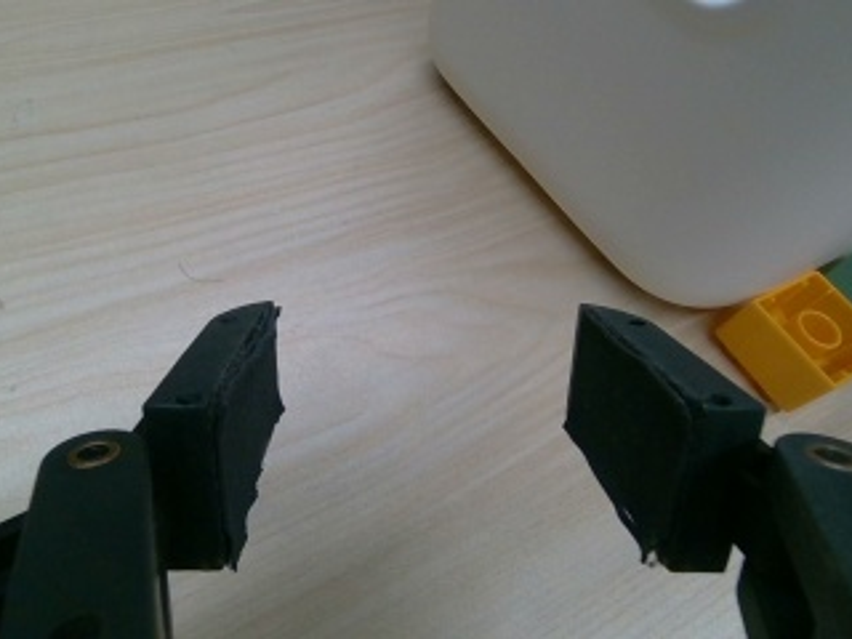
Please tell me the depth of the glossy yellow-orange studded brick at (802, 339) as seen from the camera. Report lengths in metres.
Approximately 0.168 m

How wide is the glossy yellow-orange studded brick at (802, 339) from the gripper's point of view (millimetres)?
Approximately 36 mm

